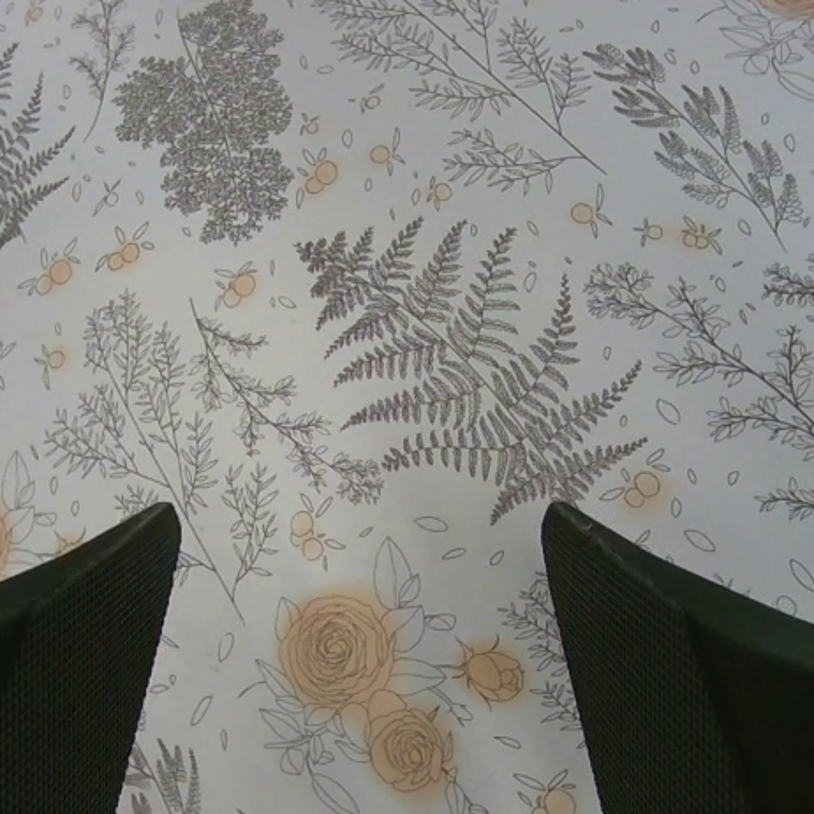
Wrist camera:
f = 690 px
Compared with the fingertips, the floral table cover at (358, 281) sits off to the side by 0.2 cm to the left.
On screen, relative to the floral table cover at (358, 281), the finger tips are lower.
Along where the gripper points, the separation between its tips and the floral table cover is 14.6 cm.
